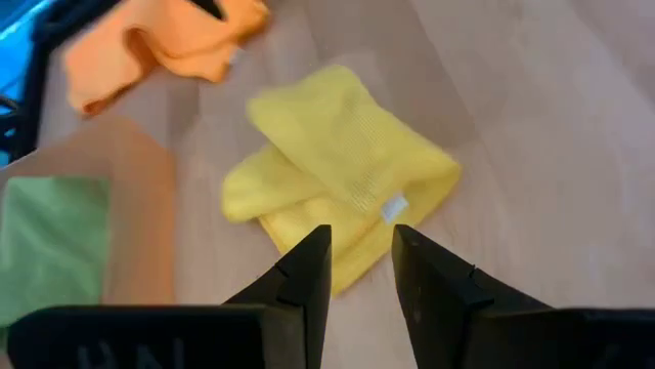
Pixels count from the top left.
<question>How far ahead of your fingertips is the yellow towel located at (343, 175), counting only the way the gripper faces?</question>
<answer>10.8 centimeters</answer>
